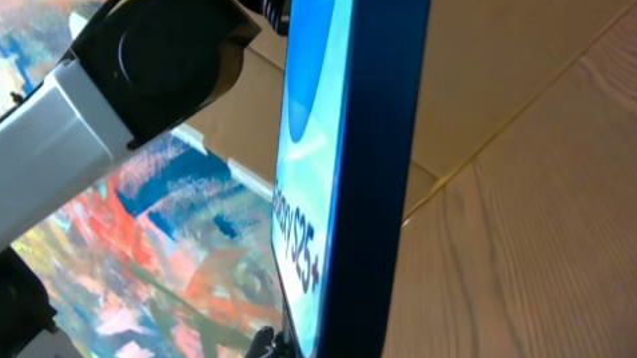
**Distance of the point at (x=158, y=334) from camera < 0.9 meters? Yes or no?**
no

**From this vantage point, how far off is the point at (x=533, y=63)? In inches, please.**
approx. 25.5 inches

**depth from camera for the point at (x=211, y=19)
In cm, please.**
approx. 20.0 centimeters

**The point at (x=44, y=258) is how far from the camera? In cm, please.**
approx. 111.6 centimeters

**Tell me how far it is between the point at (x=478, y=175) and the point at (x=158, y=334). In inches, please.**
approx. 38.0 inches

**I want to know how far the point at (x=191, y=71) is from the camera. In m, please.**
approx. 0.205 meters

